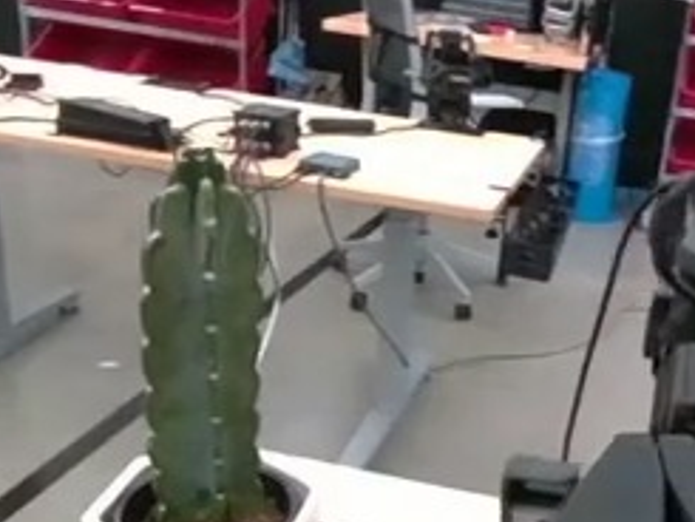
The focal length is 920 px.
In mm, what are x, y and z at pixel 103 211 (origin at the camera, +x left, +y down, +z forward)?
(969, -195, 4170)

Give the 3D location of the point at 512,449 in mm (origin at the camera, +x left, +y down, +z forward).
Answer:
(-439, 508, 2430)

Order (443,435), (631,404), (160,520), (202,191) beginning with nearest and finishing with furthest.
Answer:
1. (202,191)
2. (160,520)
3. (443,435)
4. (631,404)

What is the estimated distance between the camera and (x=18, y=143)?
2280 mm

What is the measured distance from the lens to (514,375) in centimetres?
282.0

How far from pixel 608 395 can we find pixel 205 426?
92.14 inches

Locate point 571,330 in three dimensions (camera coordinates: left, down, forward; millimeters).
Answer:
(-781, 242, 3152)

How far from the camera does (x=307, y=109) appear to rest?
2.578 metres

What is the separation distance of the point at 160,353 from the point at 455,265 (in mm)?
3062

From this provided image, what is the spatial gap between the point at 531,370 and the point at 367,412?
1.969ft

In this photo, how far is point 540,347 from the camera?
3.020 m

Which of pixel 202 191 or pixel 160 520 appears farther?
pixel 160 520

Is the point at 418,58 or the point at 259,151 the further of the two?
the point at 418,58

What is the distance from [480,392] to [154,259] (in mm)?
2268

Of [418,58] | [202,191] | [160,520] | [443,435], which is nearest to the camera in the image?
[202,191]

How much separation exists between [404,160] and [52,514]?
114.1cm

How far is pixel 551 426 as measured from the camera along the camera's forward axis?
2.546 metres

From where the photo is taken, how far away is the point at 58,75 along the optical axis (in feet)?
8.976

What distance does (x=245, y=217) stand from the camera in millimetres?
547

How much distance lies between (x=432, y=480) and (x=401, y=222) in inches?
27.98

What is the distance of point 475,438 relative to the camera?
2479mm

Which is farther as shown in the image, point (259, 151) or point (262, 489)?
point (259, 151)

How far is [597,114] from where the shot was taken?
157.59 inches
